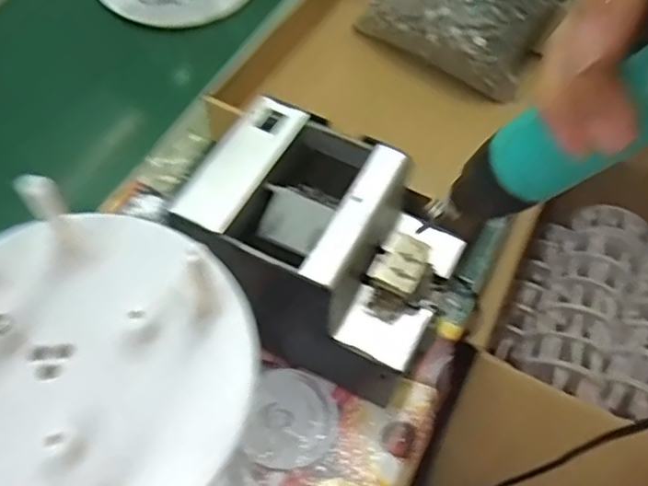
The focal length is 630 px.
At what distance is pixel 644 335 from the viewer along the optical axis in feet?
2.615

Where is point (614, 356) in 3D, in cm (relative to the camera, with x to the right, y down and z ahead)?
(37.3, 14.6, 80.6)

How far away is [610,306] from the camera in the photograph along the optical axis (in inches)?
32.12

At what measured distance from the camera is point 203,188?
422 millimetres

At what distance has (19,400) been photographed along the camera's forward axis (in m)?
0.180

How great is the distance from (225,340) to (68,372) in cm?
4.7

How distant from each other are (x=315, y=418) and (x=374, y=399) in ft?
0.160

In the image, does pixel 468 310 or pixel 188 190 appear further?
pixel 468 310

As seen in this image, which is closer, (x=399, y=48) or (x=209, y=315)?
(x=209, y=315)

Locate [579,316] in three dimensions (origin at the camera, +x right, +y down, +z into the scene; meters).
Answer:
(0.327, 0.094, 0.804)

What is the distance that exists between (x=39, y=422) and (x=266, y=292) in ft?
1.098

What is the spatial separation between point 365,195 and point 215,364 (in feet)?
0.817

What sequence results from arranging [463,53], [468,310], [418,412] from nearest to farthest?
[418,412] → [468,310] → [463,53]

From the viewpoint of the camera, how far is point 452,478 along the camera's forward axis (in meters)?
0.609

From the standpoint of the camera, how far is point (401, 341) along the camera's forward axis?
43.3 cm

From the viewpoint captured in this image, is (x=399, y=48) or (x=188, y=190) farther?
(x=399, y=48)

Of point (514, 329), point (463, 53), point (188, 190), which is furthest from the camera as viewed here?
point (514, 329)

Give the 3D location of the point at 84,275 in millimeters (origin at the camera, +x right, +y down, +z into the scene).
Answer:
(-76, 10, 200)

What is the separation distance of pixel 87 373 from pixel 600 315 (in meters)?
0.755

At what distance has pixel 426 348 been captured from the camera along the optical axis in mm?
522

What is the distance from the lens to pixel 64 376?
0.187 metres

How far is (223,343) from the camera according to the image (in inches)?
7.57

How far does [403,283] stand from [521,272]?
1.773 feet
